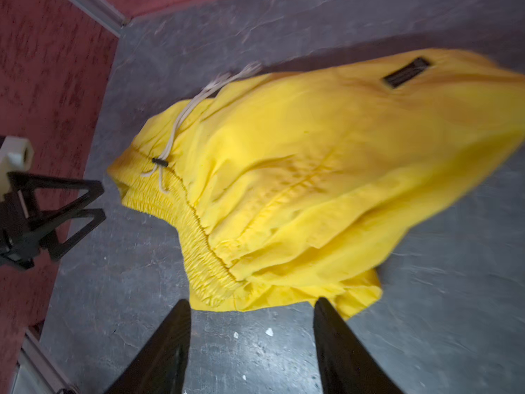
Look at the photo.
Operator: Question for the scene: gripper goes 15 centimetres ahead in its facing direction — is the white drawstring still beyond it?
Robot: yes
Operator: Which way and how far, horizontally and vertically, to line the fingers up with the white drawstring?
Robot: right: 0.8 centimetres / up: 6.5 centimetres
